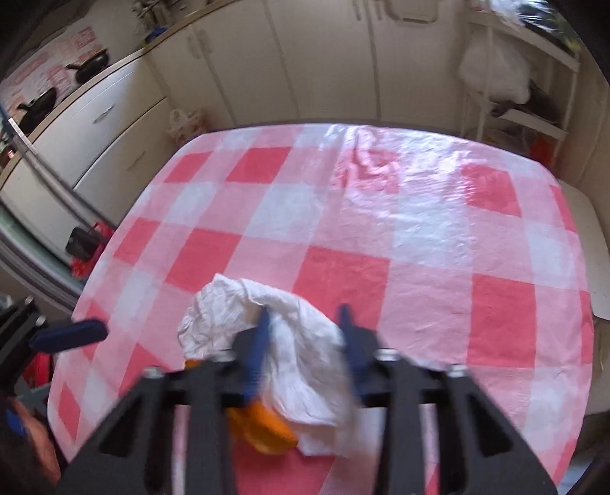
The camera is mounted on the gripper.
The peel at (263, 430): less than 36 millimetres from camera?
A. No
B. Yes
A
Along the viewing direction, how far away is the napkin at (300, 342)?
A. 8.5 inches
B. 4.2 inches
B
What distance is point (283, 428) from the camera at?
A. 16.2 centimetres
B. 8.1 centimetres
B
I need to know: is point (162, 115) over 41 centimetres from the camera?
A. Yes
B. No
A
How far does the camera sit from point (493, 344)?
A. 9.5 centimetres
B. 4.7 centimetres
A
